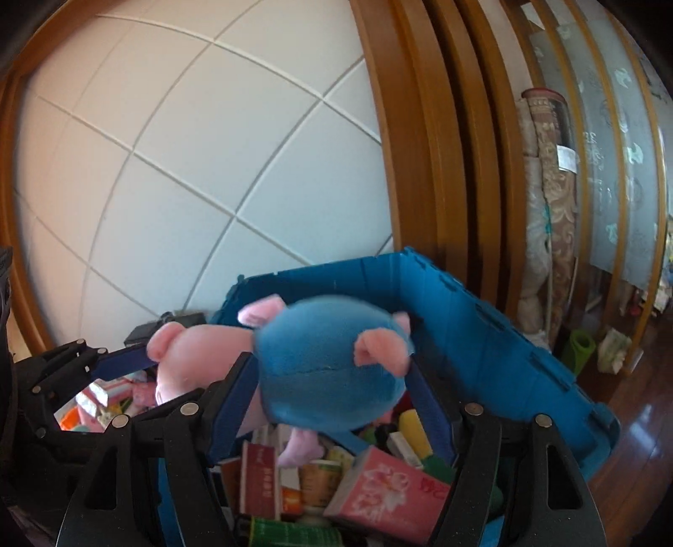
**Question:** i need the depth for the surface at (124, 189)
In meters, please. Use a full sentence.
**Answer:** The surface at (124, 189) appears at a camera distance of 0.567 metres.

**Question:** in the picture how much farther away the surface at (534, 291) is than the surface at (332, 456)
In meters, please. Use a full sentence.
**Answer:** The depth gap between the surface at (332, 456) and the farther surface at (534, 291) is 0.466 metres.

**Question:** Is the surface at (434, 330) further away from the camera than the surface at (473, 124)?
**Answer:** no

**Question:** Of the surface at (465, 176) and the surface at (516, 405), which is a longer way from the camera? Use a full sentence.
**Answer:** Measured from the camera, the farther of the surface at (465, 176) and the surface at (516, 405) is the surface at (465, 176).

